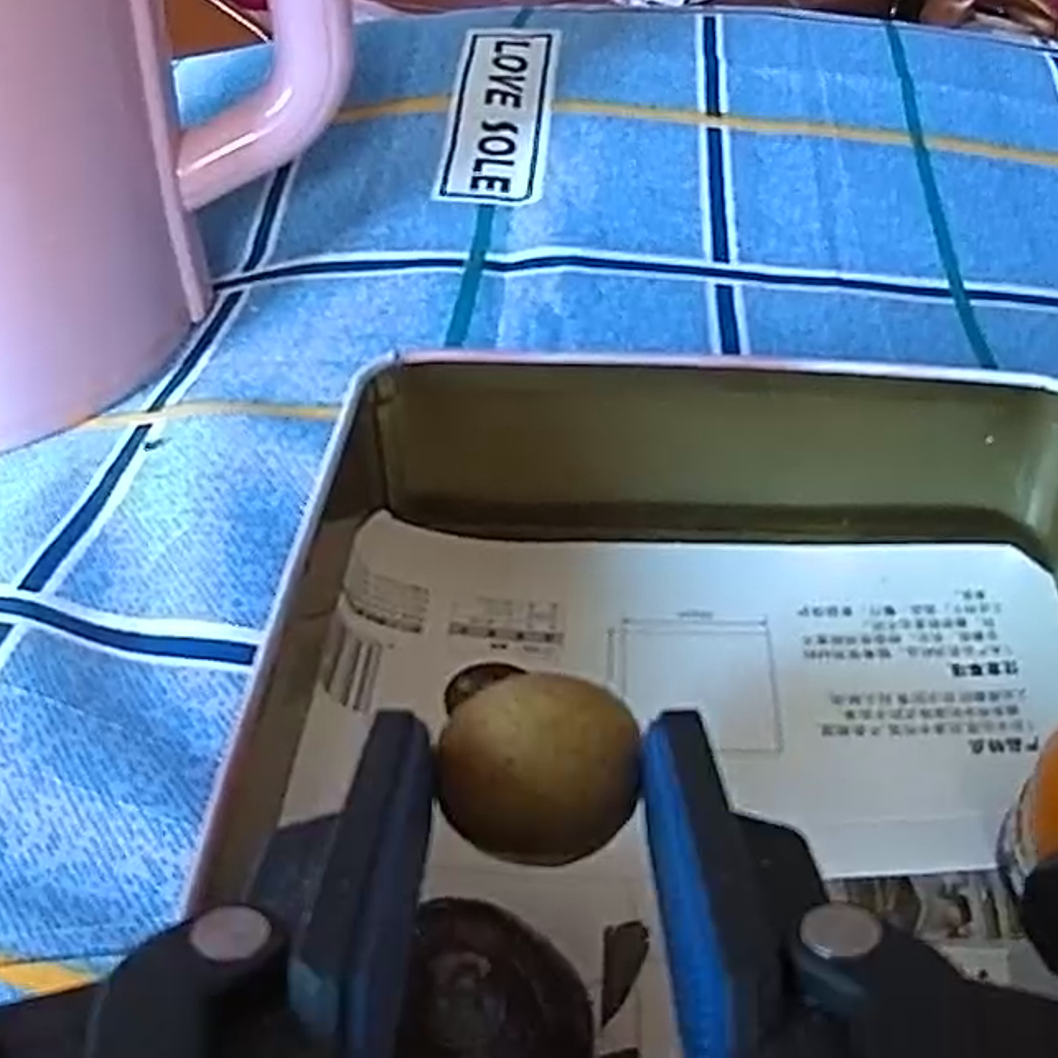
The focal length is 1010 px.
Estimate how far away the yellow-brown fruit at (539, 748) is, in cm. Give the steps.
Real span ≈ 2.4 cm
Endpoints: (524, 866), (549, 673)
Span in the image = sqrt((549 - 524)^2 + (866 - 673)^2) = 195 px
Distance = focal length * real span / span in the image = 1010 * 2.4 / 195 = 12.4 cm
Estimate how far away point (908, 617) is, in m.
0.198
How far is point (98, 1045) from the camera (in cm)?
6.3
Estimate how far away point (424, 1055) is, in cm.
10.9
